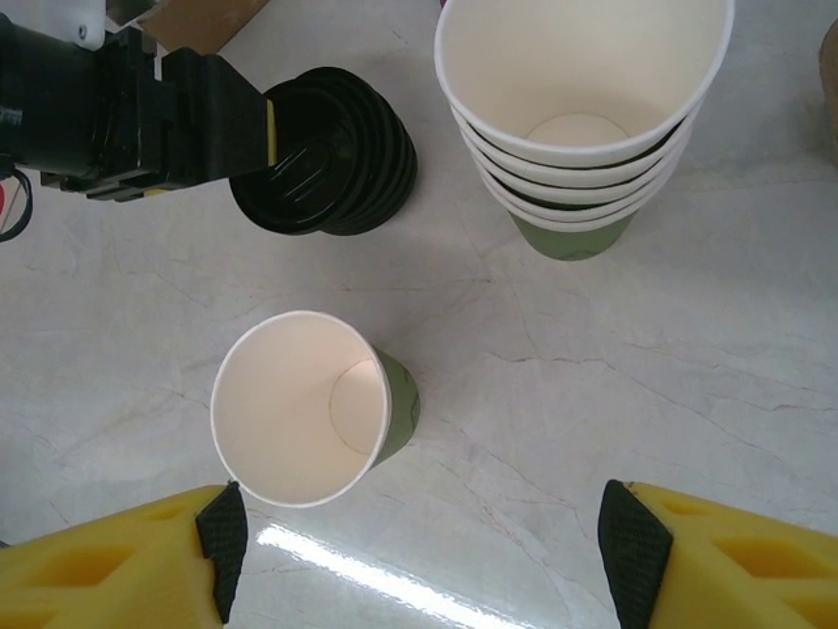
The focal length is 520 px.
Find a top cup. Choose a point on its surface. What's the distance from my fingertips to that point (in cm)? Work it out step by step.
Where the fingertips would meet: at (421, 510), depth: about 9.3 cm
Top cup: at (571, 84), depth: about 23.6 cm
Ahead = object depth - fingertip depth = 23.6 - 9.3 = 14.3 cm
Right of the fingertips: about 7.2 cm
Down from the fingertips: about -14.2 cm
Total distance = sqrt(ahead^2 + right^2 + down^2) = sqrt(14.3^2 + 7.2^2 + (-14.2)^2) = 21.4 cm
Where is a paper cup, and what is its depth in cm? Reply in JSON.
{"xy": [312, 406], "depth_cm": 32.1}
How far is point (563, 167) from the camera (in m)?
0.166
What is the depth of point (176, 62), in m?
0.234
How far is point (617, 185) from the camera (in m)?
0.177
